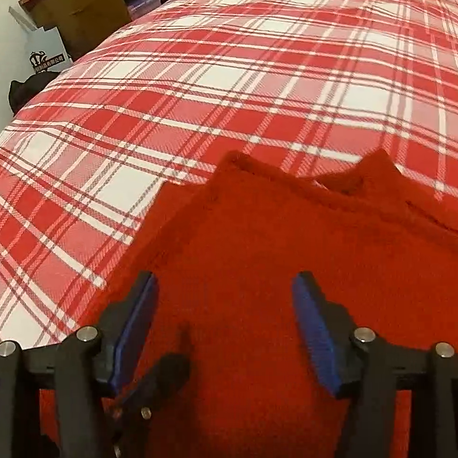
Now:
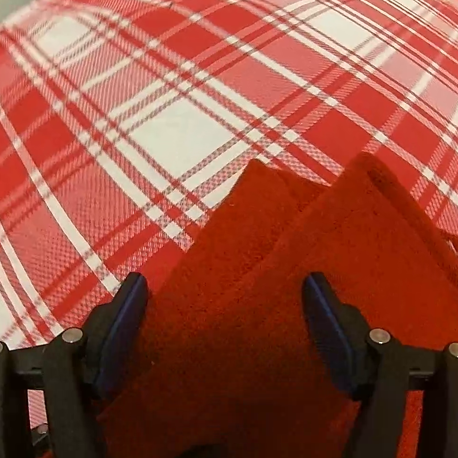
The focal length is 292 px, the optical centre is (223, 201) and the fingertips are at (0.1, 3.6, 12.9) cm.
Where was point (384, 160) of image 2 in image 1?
[256, 153]
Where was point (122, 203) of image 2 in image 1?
[99, 236]
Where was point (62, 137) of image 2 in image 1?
[55, 211]
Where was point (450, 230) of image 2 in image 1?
[323, 175]
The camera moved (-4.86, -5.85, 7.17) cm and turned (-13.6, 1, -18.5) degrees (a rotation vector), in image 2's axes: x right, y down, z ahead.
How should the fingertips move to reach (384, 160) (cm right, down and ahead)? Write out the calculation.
In image 1: (256, 153)
Lens distortion: too large to triangulate
Depth ≈ 14.8 cm
Right of the camera ≈ 9.2 cm
Down from the camera ≈ -2.3 cm
Offset = (right, down, depth) - fingertips = (9.2, -2.3, 14.8) - (0.1, 3.6, 12.9) = (9.1, -5.9, 1.9) cm
If I closed now, would that point be between the fingertips? no
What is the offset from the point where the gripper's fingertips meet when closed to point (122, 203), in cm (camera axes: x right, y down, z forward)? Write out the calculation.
In image 1: (99, 236)
Lens distortion: small
Without the rotation = (99, 236) rotated by (13.6, -1, 18.5) degrees = (97, 124)
Shift in y = 124 - 203 = -79 px
Pixels from centre = 124 - 201 = -77 px
Depth = (focal length × move down - pixels from centre × move ahead) / shift = (292 × (-5.85) - (-77) × 7.17) / (-79) = (-1708.2 - (-552.09)) / (-79) = -1156.11 / (-79) = 14.6 cm
Right of the camera ≈ -5.3 cm
Down from the camera ≈ 0.1 cm
Offset = (right, down, depth) - fingertips = (-5.3, 0.1, 14.6) - (0.1, 3.6, 12.9) = (-5.4, -3.5, 1.7) cm
If I closed now, would that point be between the fingertips? no
